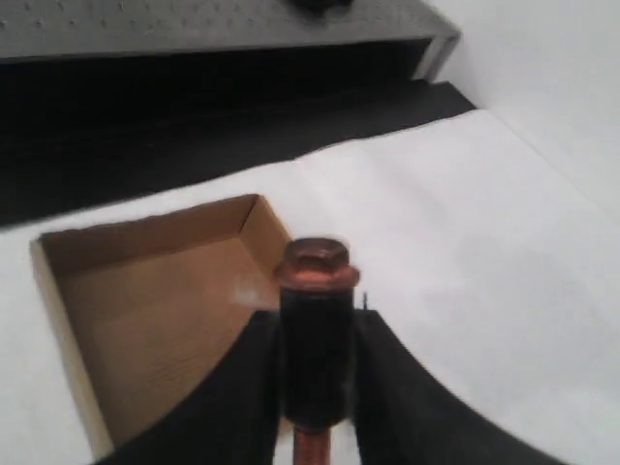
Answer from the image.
Report x, y, z in centimetres for the copper bolt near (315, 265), relative to the camera, with axes x right, y up, z backward. (0.1, -1.2, -10.2)
